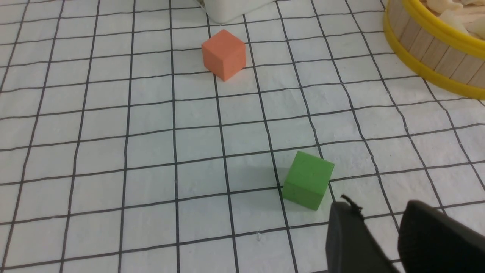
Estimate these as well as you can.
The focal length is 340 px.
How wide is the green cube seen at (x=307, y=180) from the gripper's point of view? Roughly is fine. Close to 34 mm.
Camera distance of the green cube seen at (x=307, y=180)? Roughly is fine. Its depth is about 289 mm.
